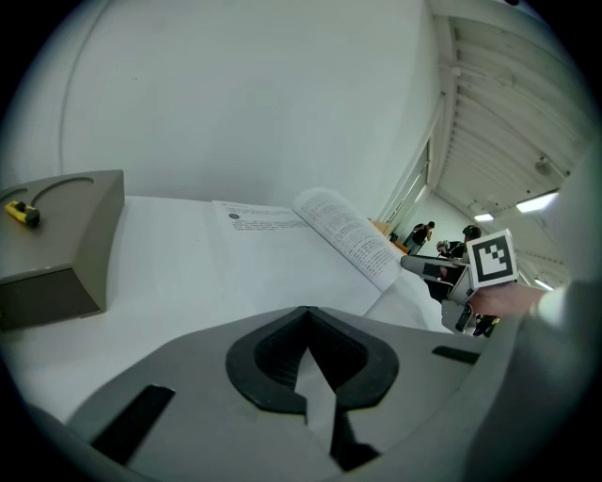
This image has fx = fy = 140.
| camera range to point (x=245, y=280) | 13.2 cm |
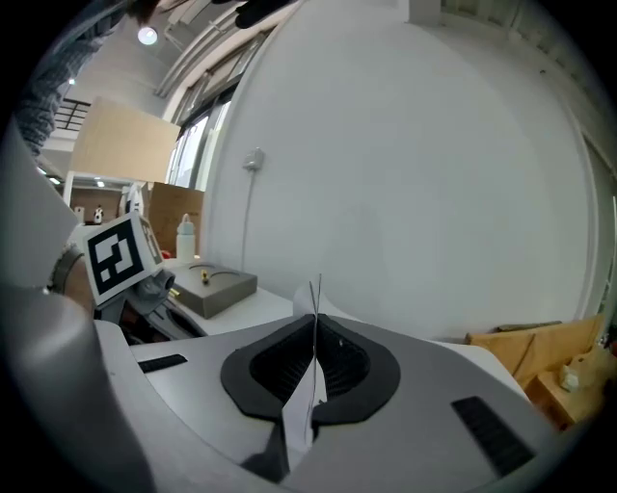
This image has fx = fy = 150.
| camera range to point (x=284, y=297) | 54.6 cm |
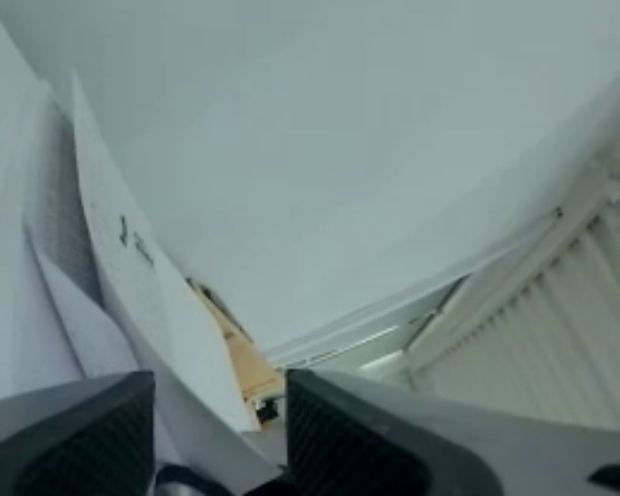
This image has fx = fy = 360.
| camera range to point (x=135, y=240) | 27.4 cm |
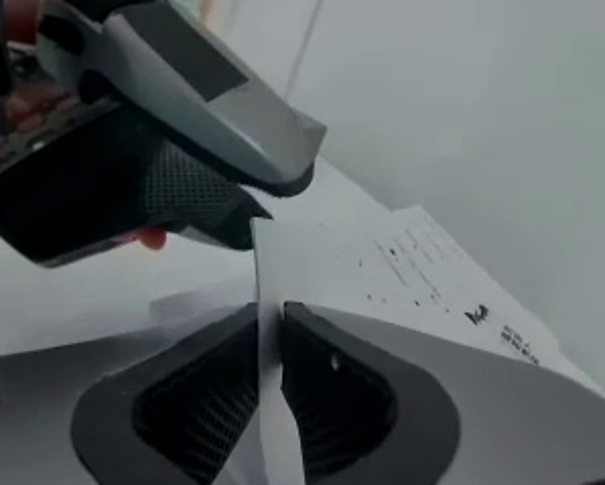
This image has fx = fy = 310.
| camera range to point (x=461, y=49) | 35.0 cm |
